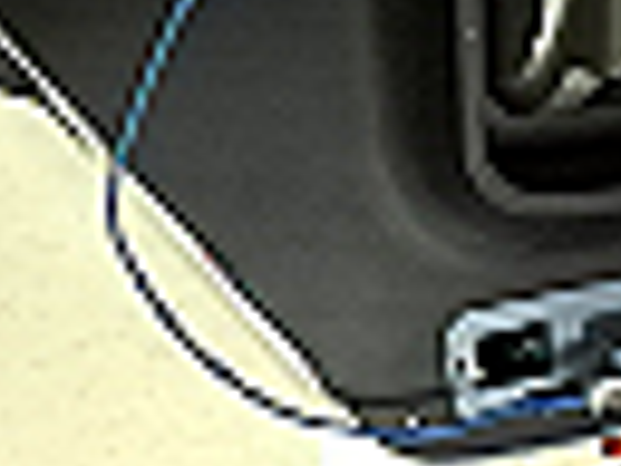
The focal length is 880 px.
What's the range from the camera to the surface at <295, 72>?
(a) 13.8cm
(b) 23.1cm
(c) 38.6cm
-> (c)
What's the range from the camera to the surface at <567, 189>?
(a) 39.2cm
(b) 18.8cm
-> (a)
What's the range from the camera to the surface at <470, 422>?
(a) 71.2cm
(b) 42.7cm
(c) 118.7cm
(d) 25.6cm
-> (b)
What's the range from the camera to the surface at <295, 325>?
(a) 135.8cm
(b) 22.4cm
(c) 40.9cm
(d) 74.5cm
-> (c)
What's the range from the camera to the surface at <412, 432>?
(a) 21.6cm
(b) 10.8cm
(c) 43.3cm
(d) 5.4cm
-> (c)
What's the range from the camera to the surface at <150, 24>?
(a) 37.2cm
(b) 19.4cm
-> (a)
